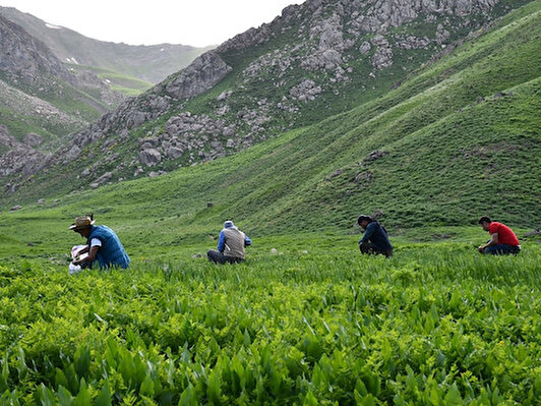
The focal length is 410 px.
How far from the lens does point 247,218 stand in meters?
62.0

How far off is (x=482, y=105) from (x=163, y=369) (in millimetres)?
61251

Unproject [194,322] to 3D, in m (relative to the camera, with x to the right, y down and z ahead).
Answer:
(-0.90, 1.42, 4.99)

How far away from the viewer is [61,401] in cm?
295

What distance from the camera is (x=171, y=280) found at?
352 inches

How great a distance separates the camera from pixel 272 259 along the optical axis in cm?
1777

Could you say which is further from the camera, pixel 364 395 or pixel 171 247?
pixel 171 247

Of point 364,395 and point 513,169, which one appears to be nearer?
point 364,395

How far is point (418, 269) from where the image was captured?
398 inches

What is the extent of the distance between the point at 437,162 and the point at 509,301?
46317 millimetres

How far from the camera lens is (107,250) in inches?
490

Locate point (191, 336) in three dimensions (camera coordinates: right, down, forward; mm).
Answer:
(-871, 1484, 4660)

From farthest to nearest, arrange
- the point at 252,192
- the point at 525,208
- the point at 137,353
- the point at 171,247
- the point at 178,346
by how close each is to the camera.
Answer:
1. the point at 252,192
2. the point at 171,247
3. the point at 525,208
4. the point at 178,346
5. the point at 137,353

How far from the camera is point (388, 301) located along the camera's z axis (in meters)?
6.36

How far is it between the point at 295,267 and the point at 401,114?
218ft

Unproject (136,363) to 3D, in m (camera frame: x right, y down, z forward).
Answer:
(-1.12, 1.36, 3.56)

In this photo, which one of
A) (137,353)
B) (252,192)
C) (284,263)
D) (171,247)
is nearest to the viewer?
(137,353)

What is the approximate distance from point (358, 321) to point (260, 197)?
6221 cm

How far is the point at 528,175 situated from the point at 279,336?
4520 cm

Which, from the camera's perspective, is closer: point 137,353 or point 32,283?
point 137,353

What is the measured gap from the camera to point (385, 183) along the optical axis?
49745mm

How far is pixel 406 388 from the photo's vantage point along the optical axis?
3177 millimetres

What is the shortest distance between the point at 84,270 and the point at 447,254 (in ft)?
37.3
